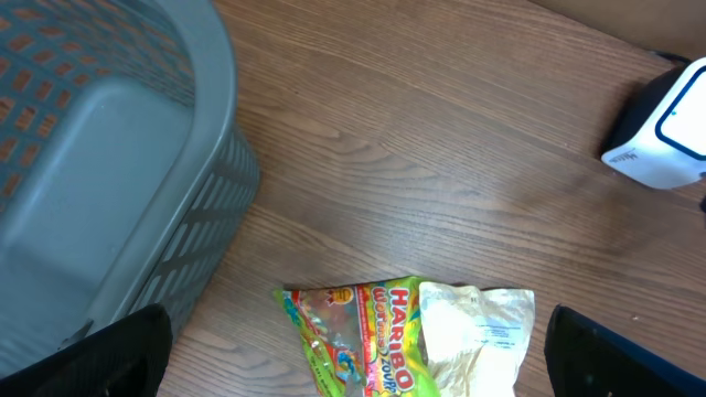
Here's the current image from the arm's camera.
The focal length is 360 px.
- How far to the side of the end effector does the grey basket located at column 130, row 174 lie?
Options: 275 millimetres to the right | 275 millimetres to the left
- 275 millimetres to the left
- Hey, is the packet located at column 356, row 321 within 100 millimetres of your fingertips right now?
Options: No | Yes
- No
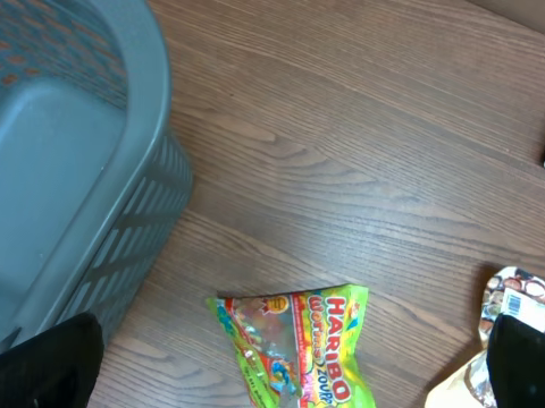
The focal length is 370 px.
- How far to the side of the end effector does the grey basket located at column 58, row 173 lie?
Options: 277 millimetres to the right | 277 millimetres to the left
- 277 millimetres to the left
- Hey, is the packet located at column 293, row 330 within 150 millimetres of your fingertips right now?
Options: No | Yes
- No
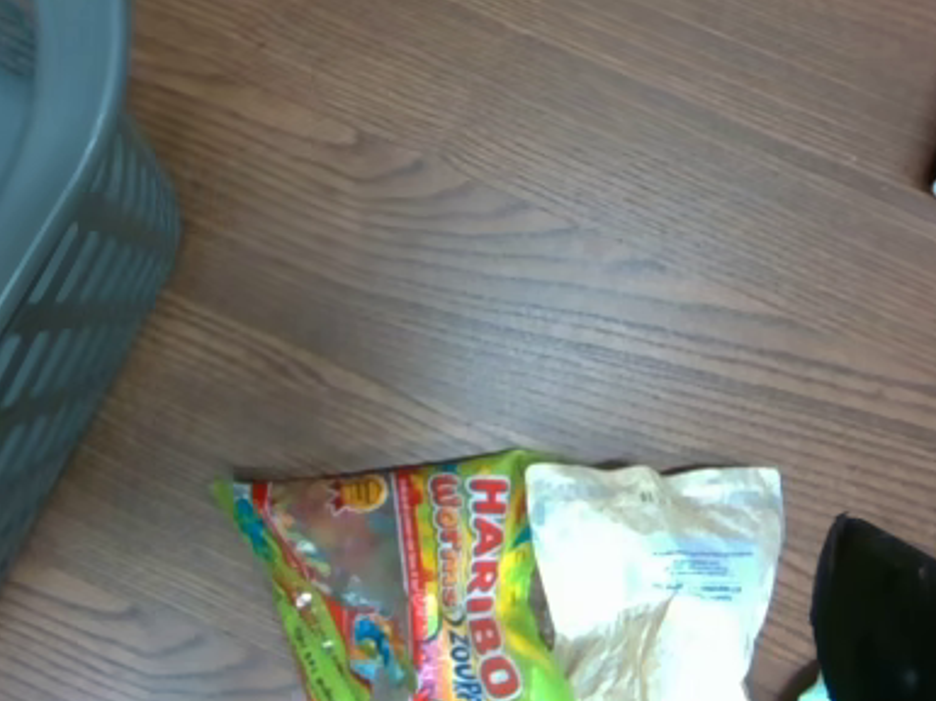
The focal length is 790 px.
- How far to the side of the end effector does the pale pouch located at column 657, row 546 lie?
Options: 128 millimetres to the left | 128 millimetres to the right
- 128 millimetres to the right
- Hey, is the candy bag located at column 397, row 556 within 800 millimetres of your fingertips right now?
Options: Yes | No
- Yes
